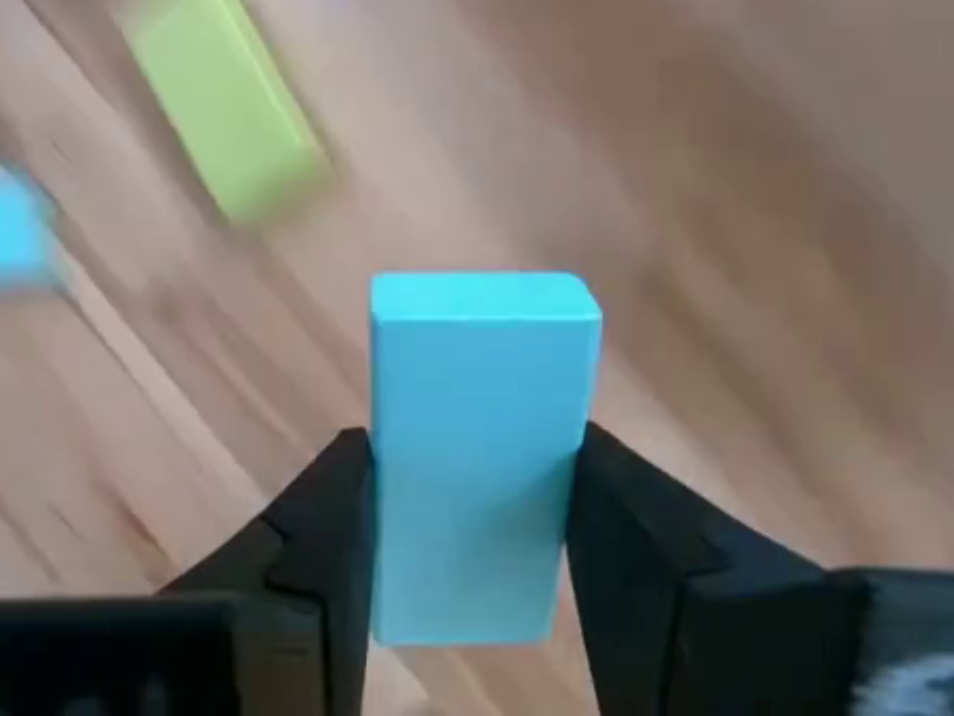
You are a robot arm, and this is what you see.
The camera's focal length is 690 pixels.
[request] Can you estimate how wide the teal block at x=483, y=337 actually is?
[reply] 2.7 cm
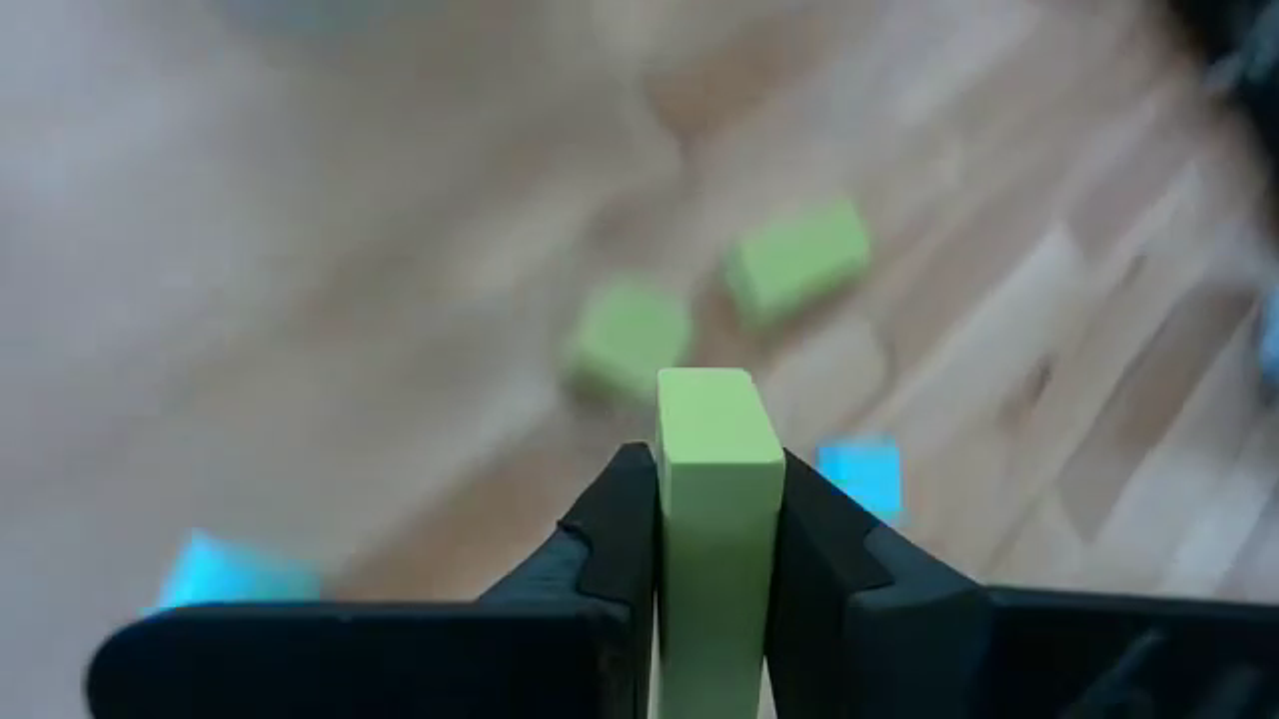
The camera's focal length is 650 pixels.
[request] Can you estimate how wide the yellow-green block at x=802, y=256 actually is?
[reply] 3.4 cm
